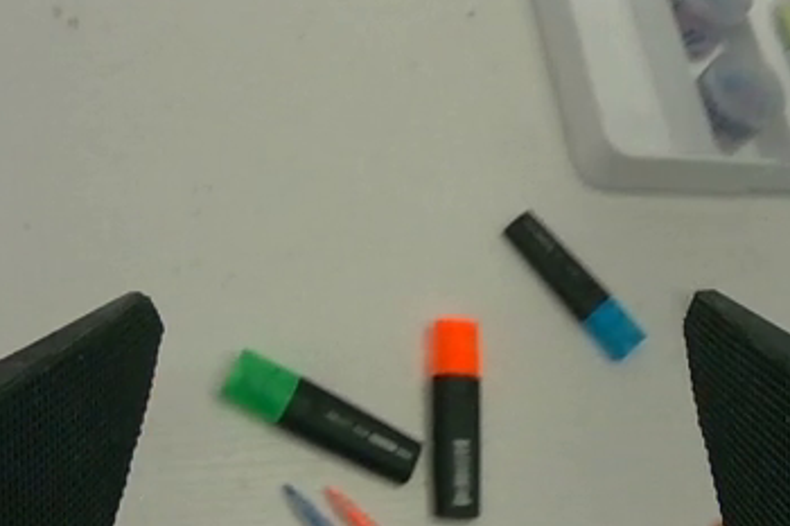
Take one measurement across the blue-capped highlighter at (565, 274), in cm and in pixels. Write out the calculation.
Physical size ~ 10.3 cm
Edge pixels: (517, 219), (631, 350)
Size in pixels = sqrt((631 - 517)**2 + (350 - 219)**2) = 174 px
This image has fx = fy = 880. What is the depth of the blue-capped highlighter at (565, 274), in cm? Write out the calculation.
Depth = focal length * physical size / size in pixels = 880 * 10.3 / 174 = 52.1 cm
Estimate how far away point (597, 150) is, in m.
0.568
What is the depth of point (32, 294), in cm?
42.7
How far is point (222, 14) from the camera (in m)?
0.544
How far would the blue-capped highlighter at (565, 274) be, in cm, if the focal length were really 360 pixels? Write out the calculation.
Depth = focal length * physical size / size in pixels = 360 * 10.3 / 174 = 21.3 cm
